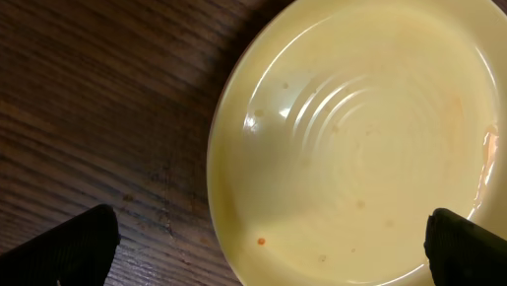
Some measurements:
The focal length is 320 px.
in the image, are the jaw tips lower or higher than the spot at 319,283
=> higher
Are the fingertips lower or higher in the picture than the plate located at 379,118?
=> lower
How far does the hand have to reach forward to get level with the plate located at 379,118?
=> approximately 0.083 m
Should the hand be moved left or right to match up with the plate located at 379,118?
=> right
